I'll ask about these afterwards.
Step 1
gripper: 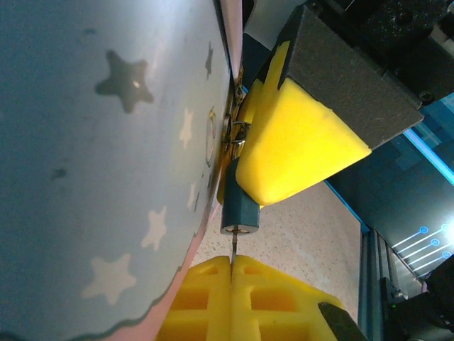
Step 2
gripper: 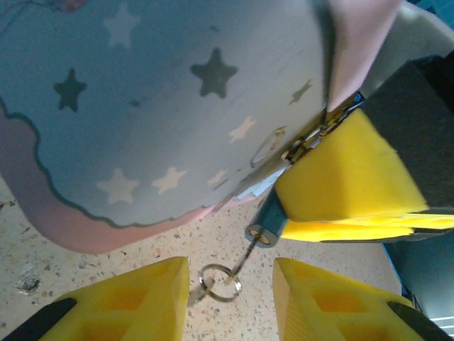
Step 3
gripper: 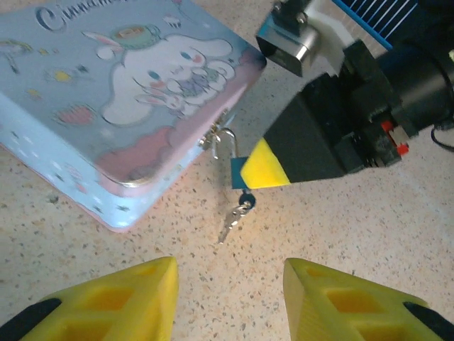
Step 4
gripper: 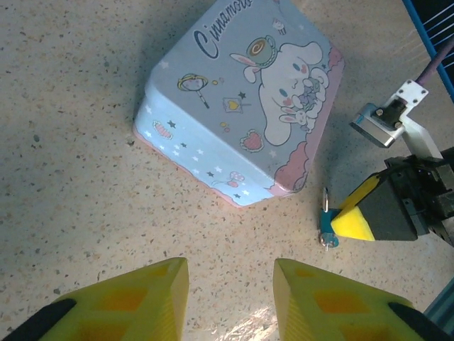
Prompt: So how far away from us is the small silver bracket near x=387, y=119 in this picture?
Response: 238 mm.

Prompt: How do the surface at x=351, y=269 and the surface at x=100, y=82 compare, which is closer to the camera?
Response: The surface at x=100, y=82.

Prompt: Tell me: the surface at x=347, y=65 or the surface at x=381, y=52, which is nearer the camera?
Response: The surface at x=347, y=65.

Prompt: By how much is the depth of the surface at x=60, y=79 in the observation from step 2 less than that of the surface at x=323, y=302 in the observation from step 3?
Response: 22 mm.

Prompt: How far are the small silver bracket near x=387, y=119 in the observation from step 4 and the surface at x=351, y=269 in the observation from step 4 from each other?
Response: 162 mm.

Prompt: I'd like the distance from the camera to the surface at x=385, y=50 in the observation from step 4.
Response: 482 mm.

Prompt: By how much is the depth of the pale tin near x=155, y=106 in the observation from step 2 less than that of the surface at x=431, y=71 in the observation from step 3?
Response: 109 mm.

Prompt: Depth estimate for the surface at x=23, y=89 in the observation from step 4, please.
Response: 200 mm.

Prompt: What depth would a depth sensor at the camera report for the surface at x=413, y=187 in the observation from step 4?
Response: 239 mm.

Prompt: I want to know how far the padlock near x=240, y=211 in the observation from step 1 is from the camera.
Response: 94 mm.

